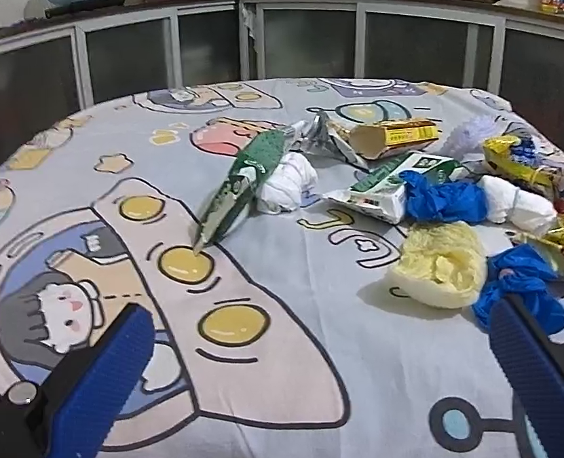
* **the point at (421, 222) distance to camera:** 38 cm
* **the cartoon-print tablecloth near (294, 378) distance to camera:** 23 cm
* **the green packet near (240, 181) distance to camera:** 32 cm
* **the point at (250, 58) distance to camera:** 198 cm
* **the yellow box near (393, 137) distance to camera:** 45 cm
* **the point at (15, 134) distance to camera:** 131 cm
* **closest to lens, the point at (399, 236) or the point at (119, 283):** The point at (119, 283)
